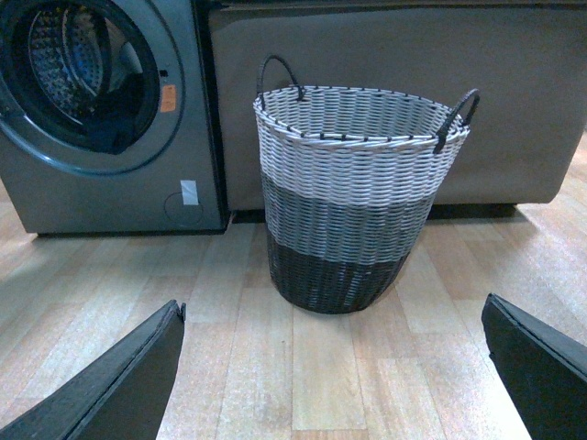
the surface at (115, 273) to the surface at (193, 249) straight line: 0.207 metres
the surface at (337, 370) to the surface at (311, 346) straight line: 0.076 metres
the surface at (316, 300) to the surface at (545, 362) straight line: 0.718 metres
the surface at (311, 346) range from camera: 0.733 metres
